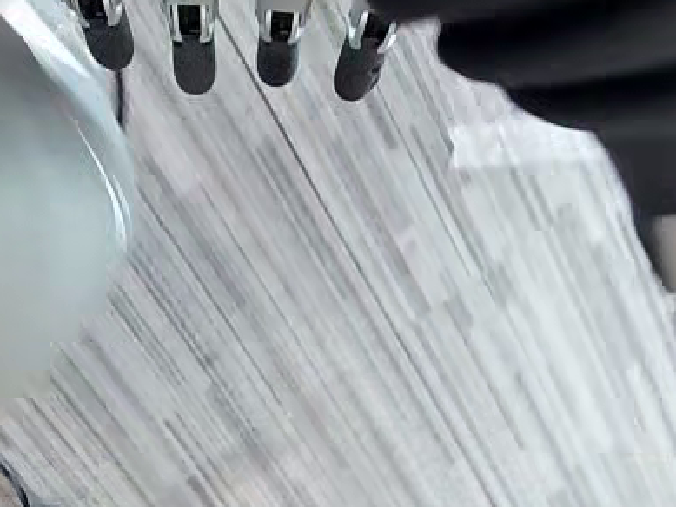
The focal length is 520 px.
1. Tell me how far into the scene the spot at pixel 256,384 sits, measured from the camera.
It's 72.5 centimetres away.
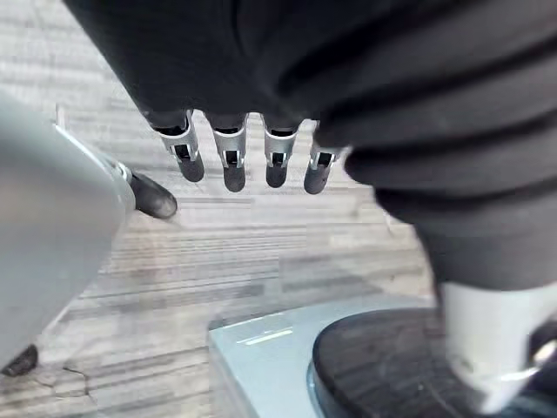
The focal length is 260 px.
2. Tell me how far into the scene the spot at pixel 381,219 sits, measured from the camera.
It's 87.3 centimetres away.
